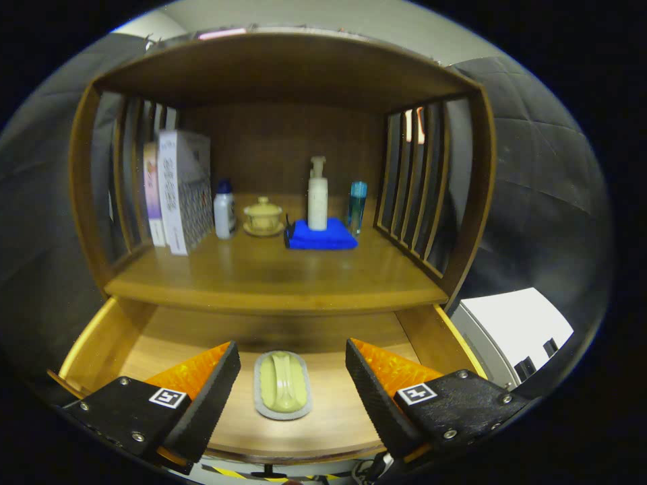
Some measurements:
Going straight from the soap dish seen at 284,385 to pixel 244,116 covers 0.60 meters.
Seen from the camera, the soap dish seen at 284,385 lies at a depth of 0.20 meters.
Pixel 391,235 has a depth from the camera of 0.50 meters.
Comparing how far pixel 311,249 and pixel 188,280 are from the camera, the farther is pixel 311,249.
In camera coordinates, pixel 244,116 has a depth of 0.42 meters.
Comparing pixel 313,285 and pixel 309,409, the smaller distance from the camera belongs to pixel 309,409.
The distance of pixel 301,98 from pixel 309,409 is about 0.63 meters.
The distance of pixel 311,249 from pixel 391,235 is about 0.20 meters.
